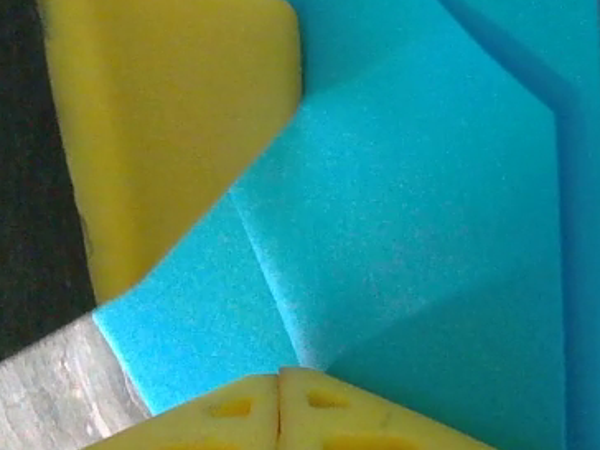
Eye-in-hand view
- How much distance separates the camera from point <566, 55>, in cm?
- Estimated at 6.3 centimeters.
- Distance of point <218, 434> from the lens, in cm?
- Estimated at 7.5 centimeters.
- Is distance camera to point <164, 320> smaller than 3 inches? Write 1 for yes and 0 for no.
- 0
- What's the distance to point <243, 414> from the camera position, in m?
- Around 0.081 meters.
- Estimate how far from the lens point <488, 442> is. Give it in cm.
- The camera is 8.1 centimeters from point <488, 442>.
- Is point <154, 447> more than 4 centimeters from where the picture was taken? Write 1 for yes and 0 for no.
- 1
